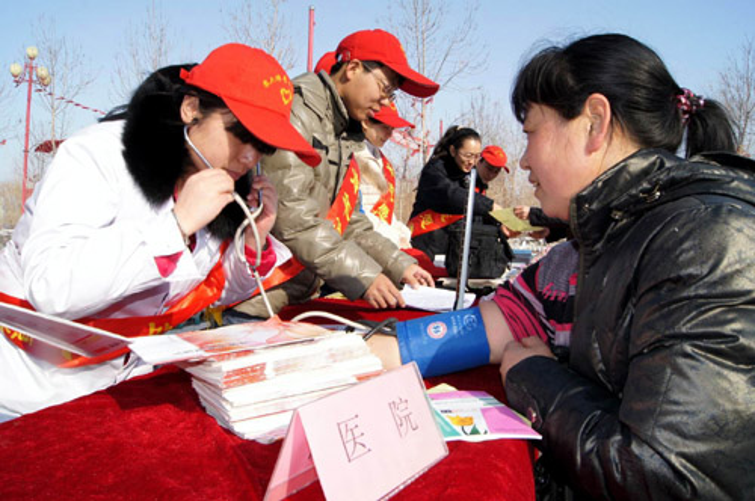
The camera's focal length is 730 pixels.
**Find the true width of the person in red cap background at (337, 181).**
0.49 m

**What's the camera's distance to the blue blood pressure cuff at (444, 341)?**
1.21 m

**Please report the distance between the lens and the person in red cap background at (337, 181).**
1.86 m

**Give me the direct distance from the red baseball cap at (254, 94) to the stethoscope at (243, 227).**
0.23 m

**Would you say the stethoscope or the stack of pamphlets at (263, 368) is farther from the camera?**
the stethoscope

